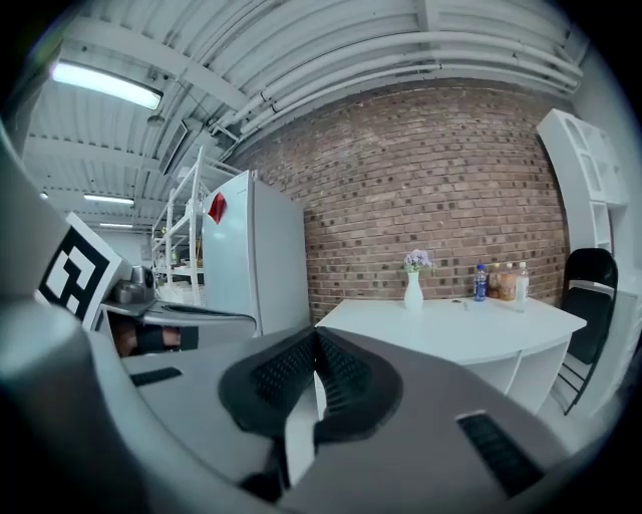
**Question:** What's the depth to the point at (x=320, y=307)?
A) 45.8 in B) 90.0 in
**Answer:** A

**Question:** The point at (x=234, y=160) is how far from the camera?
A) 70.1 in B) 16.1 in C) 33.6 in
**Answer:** A

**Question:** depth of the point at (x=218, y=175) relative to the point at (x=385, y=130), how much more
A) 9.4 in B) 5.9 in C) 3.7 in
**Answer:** A

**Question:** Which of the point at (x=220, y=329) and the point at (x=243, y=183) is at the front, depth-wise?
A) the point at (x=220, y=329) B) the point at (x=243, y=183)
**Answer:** A

